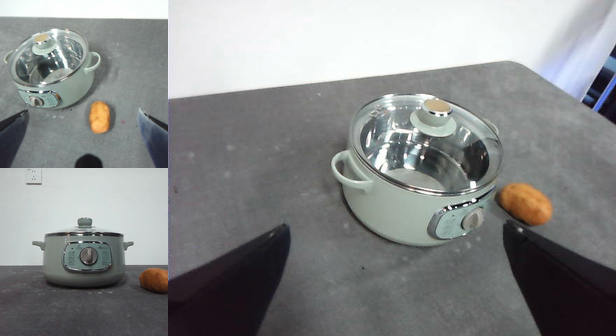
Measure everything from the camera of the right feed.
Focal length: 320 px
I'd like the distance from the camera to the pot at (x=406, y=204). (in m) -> approximately 0.416 m
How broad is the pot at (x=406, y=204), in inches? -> approximately 8.6 in
